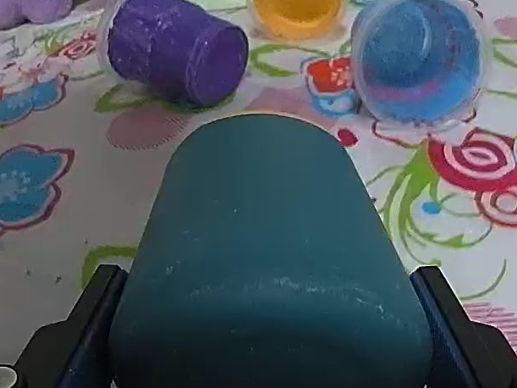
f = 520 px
<question>Which way should the purple cup slide to reach the nearer side edge of the photo, left or right?</question>
<answer>Left.</answer>
<question>If the image were mistakenly rotated a full 360 degrees, which side of centre would the purple cup land on, right or left?</question>
<answer>Left.</answer>
